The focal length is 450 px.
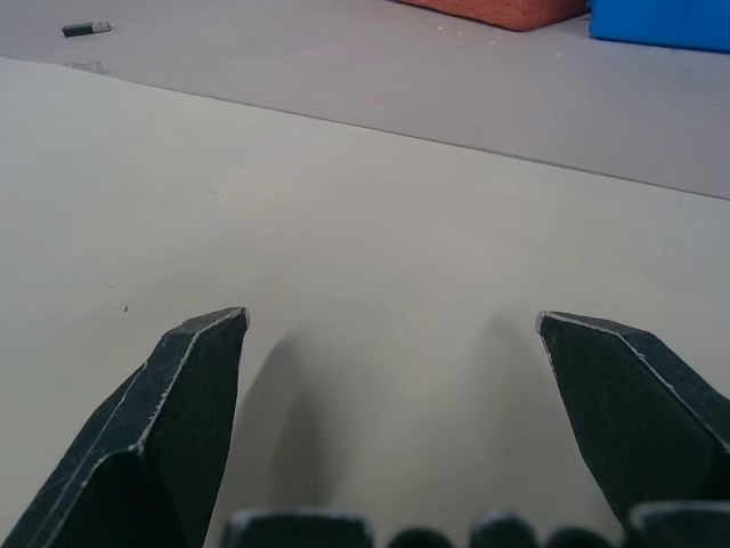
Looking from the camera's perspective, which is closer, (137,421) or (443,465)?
(137,421)

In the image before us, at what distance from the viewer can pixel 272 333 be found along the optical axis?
0.404 ft

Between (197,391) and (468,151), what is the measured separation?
0.522ft

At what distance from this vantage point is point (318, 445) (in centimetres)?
9.9

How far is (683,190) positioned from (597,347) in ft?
0.414

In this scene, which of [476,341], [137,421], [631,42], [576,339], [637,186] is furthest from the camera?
[631,42]

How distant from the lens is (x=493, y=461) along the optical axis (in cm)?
9.4

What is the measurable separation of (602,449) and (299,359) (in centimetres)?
7.1

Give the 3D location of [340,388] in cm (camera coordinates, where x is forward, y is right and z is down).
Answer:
(11.0, -0.5, 2.8)

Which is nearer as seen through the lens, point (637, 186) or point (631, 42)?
point (637, 186)

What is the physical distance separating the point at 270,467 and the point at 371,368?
3.3cm

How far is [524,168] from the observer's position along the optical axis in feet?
0.595

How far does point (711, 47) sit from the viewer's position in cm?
26.8

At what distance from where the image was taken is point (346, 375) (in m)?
0.113

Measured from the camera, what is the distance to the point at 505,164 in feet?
0.604

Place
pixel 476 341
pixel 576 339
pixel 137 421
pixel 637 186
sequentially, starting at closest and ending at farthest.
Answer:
pixel 137 421 → pixel 576 339 → pixel 476 341 → pixel 637 186

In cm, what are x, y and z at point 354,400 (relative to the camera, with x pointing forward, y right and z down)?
(10.8, -0.1, 3.0)

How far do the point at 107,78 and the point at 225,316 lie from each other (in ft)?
0.825

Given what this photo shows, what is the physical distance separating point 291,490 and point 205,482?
2.7 cm

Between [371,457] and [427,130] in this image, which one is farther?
[427,130]

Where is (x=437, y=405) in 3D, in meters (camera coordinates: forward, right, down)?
(0.105, 0.018, 0.031)

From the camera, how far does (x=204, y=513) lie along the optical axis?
0.225 ft

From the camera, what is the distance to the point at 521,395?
0.342 feet
